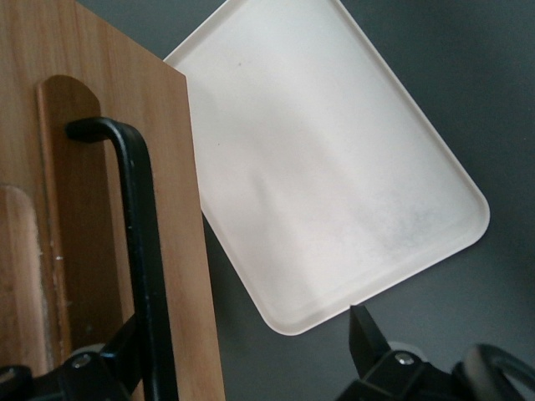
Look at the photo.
Is the black bar handle at (153, 329) located on the left relative to the gripper in this image? Answer: Yes.
You're trying to reach the white tray at (335, 194). Move left or right? Answer: It's right for the white tray at (335, 194).
how far forward must the claw go to be level with the white tray at (335, 194)
Report lengths in cm. Answer: Still 21.3 centimetres.
How far is the white tray at (335, 194) from the tool's pointing line, up or down, in the wrist camera image (cm)? Answer: The white tray at (335, 194) is 3.4 centimetres up.
How far away does the black bar handle at (153, 329) sit from the point where this was shot (cm)? Answer: About 12.3 centimetres from the camera.
